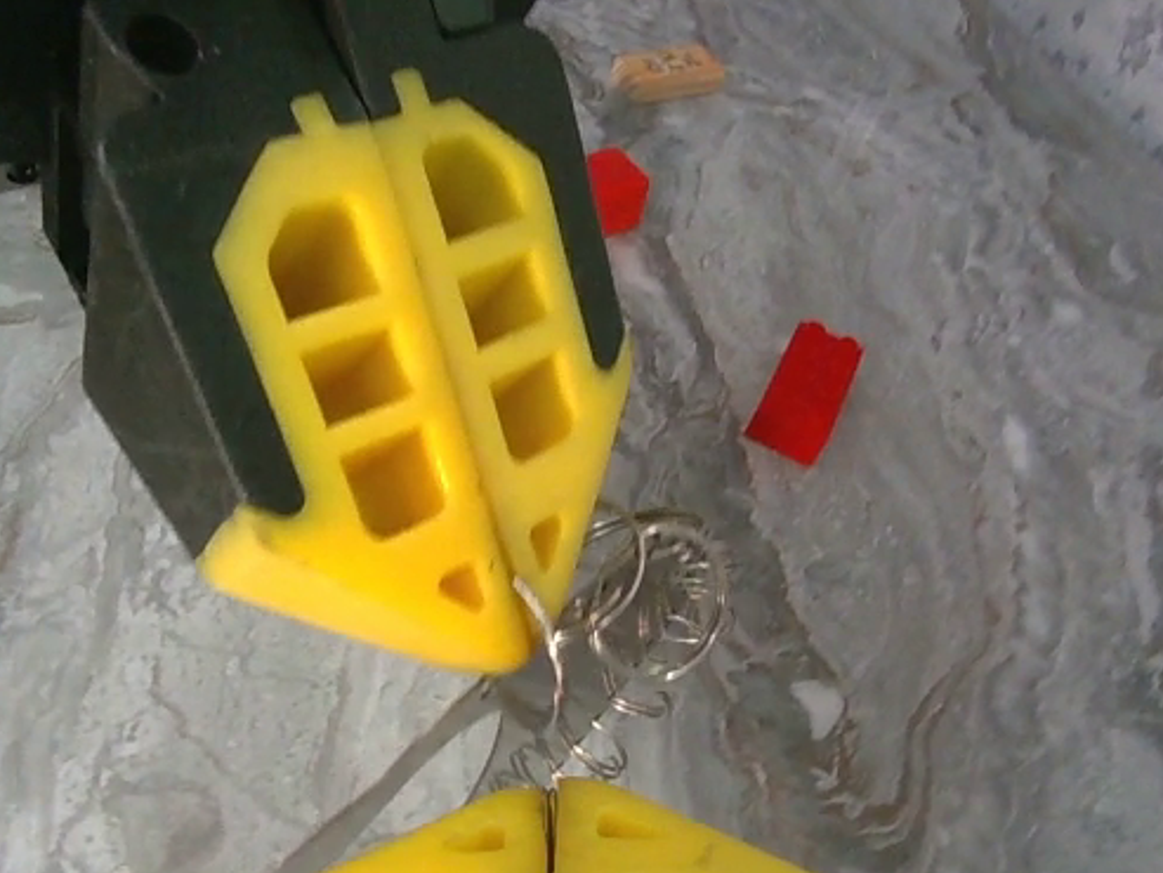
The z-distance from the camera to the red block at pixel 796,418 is 38.2 cm.
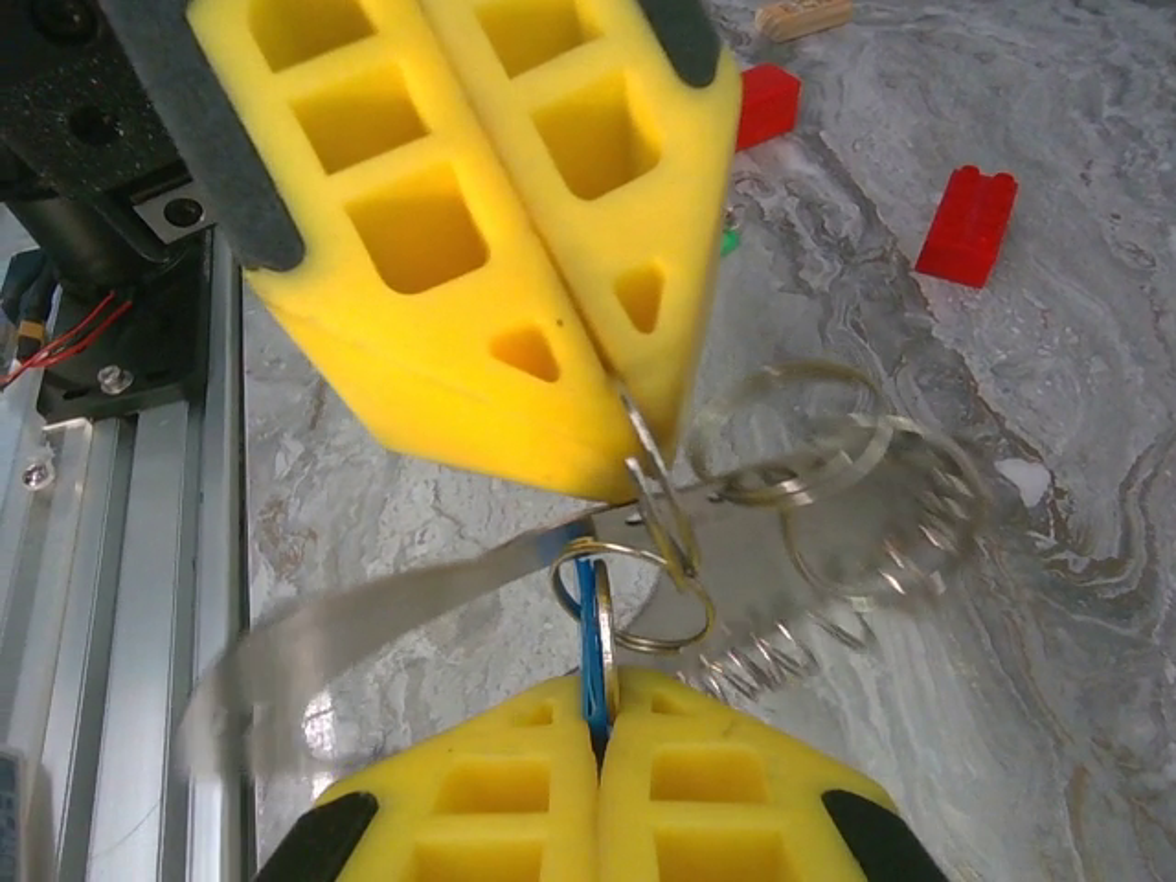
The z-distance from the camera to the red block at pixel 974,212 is 33.7 cm.
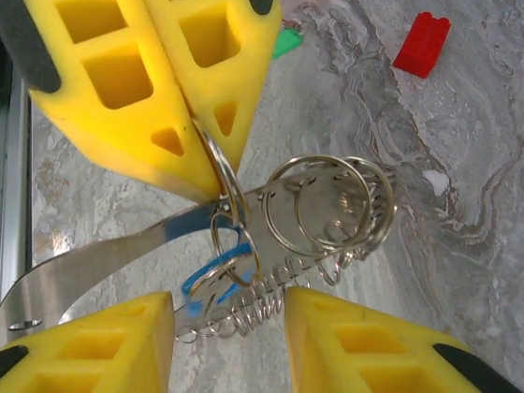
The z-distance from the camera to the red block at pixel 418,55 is 31.7 cm.
